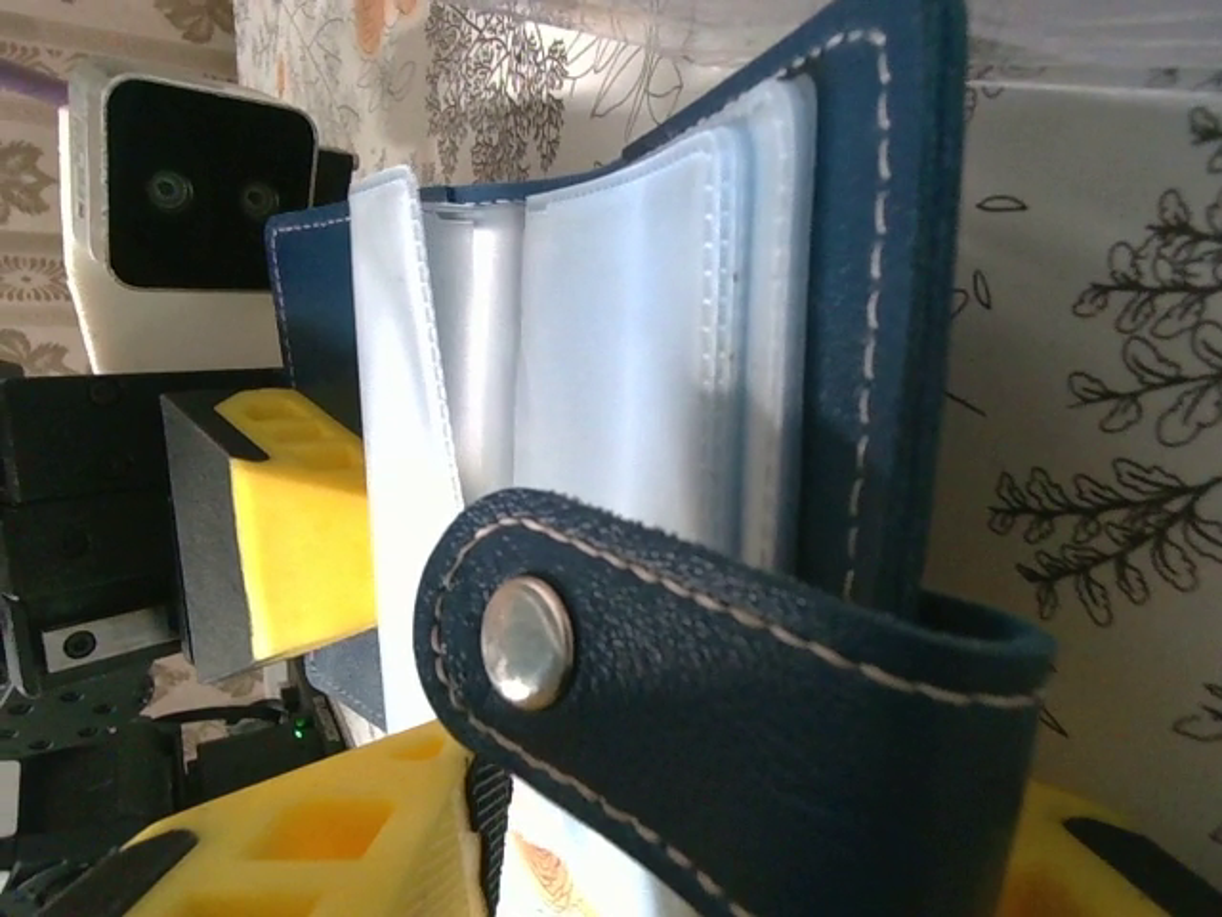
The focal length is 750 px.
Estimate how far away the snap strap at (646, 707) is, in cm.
5.5
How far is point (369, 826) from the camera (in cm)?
6.5
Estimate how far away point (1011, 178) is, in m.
0.070
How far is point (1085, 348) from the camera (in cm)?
6.6
